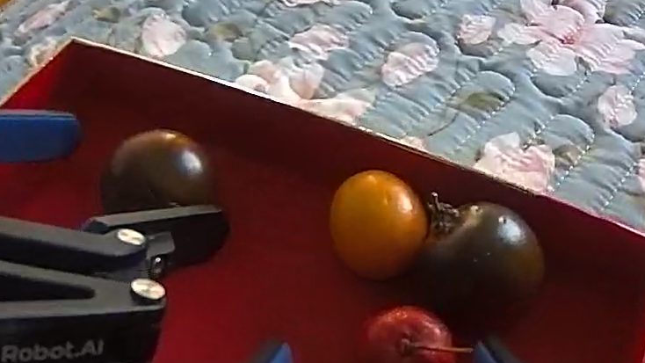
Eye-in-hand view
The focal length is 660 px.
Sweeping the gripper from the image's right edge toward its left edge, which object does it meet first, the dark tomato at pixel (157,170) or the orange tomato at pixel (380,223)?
The orange tomato

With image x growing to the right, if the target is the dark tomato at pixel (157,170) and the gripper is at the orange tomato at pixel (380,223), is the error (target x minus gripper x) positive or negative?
Negative

